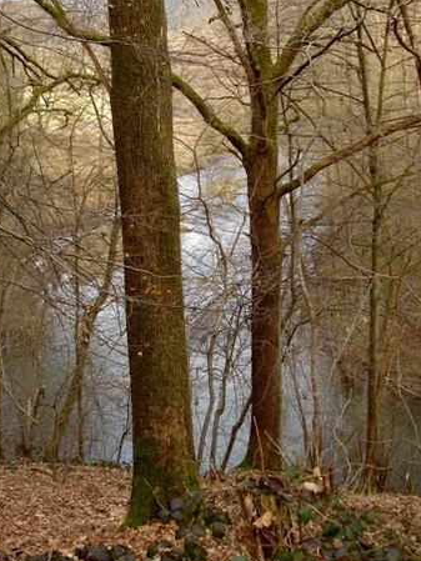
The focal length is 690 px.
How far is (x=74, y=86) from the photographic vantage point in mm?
8486

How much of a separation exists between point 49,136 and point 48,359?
4.32 m

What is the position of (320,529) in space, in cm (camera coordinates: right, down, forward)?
(60, 135, 380)

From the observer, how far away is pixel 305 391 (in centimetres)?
1274

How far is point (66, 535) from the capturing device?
5.50 metres

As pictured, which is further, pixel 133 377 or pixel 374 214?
pixel 374 214

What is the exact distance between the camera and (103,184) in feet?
35.0

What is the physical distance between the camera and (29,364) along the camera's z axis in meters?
12.8

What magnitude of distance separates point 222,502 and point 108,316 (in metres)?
7.94

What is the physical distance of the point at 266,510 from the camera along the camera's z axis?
3.46 metres

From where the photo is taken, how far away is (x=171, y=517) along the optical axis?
14.5ft

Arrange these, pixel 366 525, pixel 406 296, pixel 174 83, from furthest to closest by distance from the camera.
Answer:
pixel 406 296 → pixel 174 83 → pixel 366 525

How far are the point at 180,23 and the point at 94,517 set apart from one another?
20.2 feet

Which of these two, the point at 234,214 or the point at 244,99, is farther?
the point at 234,214

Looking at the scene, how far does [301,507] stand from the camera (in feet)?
11.6

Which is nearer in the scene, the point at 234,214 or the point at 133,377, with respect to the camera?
the point at 133,377

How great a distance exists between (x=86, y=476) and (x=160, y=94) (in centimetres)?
691

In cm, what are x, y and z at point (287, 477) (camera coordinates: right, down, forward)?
(42, 107, 379)

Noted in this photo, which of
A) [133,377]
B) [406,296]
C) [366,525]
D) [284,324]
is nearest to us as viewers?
[366,525]

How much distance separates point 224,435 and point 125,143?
26.8 feet

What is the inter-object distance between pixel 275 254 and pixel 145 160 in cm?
332

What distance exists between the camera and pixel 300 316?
970 centimetres

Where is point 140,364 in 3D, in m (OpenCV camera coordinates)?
(-0.49, 0.58, 4.88)
